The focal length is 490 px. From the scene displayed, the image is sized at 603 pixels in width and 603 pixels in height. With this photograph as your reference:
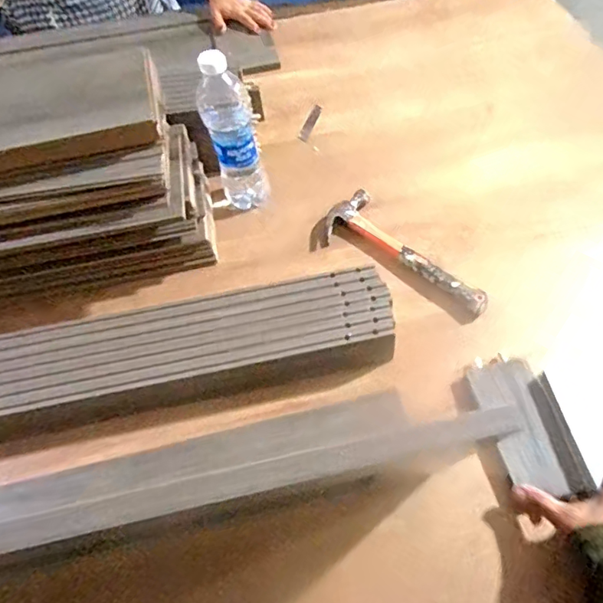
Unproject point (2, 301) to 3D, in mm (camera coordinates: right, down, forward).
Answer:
(-386, 0, 676)

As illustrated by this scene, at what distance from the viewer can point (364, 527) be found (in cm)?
50.8

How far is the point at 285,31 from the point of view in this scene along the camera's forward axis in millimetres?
1091

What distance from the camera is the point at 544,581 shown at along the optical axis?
429mm

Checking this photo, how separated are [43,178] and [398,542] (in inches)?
21.92

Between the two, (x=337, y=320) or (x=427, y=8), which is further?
(x=427, y=8)

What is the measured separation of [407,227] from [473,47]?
1.672ft

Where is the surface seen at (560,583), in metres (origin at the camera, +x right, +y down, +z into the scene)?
(0.234, 0.255, 0.423)

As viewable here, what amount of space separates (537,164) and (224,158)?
501mm

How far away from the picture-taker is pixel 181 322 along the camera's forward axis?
22.96 inches

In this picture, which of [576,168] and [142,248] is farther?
[576,168]

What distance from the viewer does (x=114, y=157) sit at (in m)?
0.59

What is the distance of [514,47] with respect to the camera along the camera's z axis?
0.95 metres

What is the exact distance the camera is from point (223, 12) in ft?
3.41

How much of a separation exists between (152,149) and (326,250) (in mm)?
263

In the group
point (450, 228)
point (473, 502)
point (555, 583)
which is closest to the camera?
point (555, 583)

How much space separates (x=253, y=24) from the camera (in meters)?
1.05

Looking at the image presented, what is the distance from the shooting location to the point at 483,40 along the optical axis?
0.98 meters

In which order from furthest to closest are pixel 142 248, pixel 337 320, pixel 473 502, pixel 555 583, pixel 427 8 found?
pixel 427 8 > pixel 142 248 > pixel 337 320 > pixel 473 502 > pixel 555 583

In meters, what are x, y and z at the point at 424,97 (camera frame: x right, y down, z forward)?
(0.234, -0.384, 0.912)

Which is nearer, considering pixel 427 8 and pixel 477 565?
pixel 477 565

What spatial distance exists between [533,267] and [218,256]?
17.66 inches

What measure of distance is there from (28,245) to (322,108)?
0.55 meters
